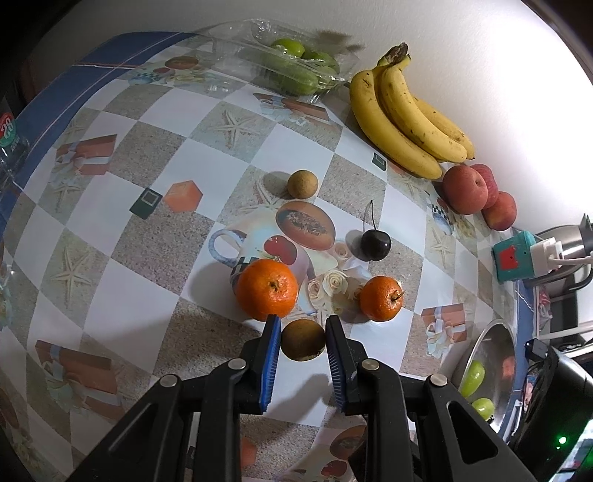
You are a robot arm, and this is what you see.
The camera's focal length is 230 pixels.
What's the large orange mandarin seen at [266, 288]'s width?
Options: 3.8 centimeters | 1.9 centimeters

3.8 centimeters

The small round brown fruit seen at [303, 337] — depth?
Options: 22.9 centimeters | 11.5 centimeters | 45.6 centimeters

11.5 centimeters

